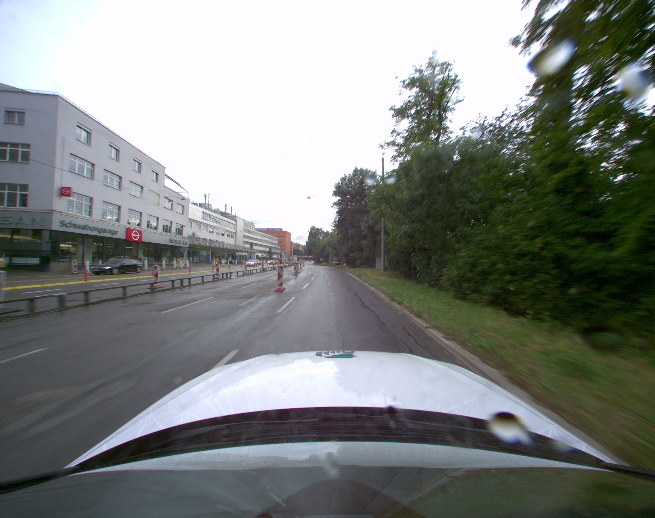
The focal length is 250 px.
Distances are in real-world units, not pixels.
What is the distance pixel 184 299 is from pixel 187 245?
47390 millimetres

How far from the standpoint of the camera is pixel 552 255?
6390 mm

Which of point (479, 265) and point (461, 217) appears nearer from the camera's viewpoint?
point (479, 265)

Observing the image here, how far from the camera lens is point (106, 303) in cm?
906

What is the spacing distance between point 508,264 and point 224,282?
1613cm

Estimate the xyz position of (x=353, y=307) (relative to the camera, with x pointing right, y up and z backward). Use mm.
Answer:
(700, -1595, -7930)

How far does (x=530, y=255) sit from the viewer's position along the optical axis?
6.67 metres

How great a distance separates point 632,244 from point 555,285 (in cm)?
161

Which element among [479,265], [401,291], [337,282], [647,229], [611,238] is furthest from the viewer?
[337,282]

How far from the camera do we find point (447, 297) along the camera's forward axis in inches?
333

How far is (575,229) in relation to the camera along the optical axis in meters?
6.17

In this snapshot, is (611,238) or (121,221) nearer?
(611,238)

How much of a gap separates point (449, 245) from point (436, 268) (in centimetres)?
111

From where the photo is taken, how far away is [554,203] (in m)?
7.62

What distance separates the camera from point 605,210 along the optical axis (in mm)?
6243

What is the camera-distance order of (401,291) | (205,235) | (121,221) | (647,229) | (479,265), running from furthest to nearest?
1. (205,235)
2. (121,221)
3. (401,291)
4. (479,265)
5. (647,229)

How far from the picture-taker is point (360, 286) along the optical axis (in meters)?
14.3

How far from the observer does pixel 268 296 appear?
10.5m

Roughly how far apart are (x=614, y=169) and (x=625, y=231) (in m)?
4.46

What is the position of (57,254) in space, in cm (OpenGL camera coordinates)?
(-2677, 27, -2394)

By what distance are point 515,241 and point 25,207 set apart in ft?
127

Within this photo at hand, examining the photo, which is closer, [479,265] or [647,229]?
[647,229]

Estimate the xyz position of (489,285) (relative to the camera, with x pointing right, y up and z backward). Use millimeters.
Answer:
(4687, -826, -7296)
